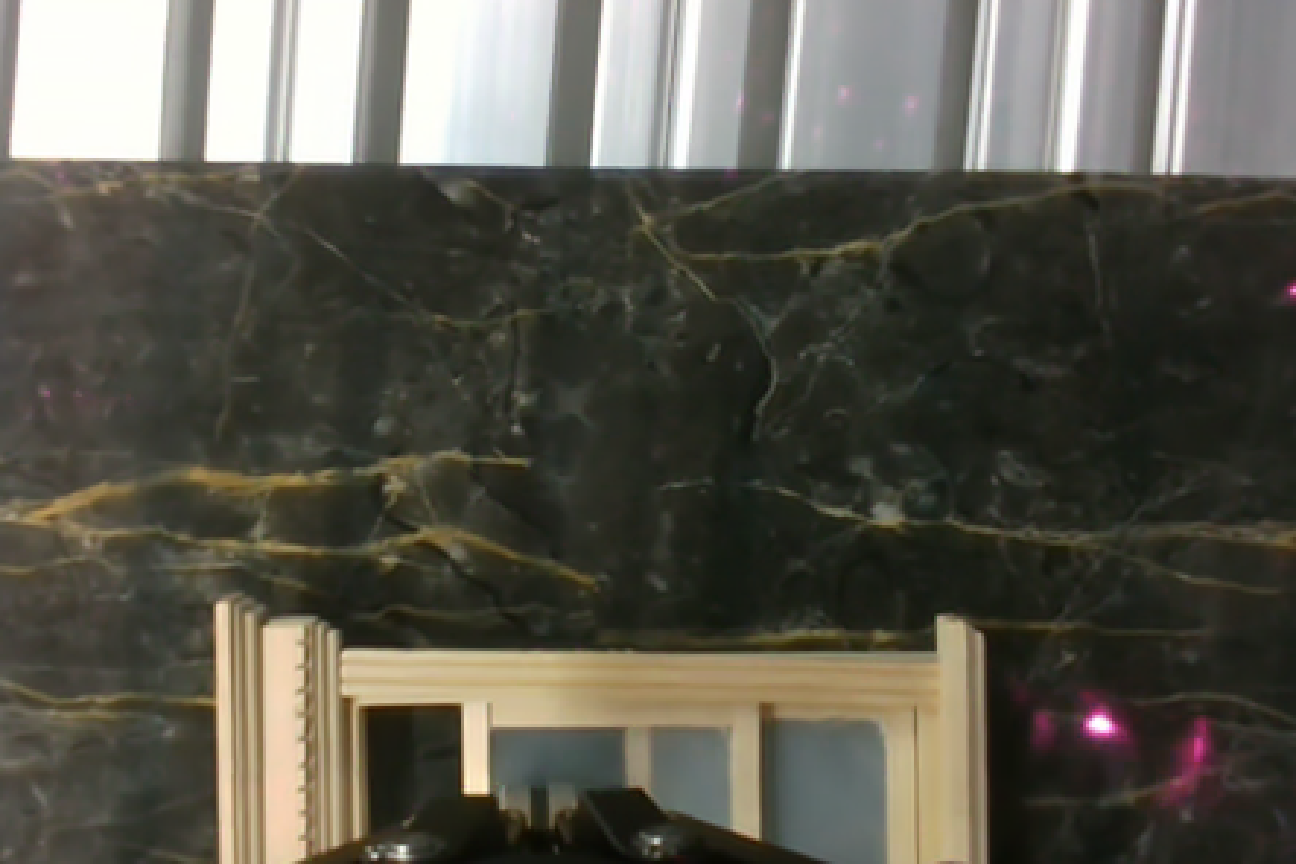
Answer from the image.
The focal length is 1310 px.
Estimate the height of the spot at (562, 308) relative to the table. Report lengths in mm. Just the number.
0

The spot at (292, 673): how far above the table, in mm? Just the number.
22

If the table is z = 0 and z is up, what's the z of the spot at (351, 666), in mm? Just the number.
15

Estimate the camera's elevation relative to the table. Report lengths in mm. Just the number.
273

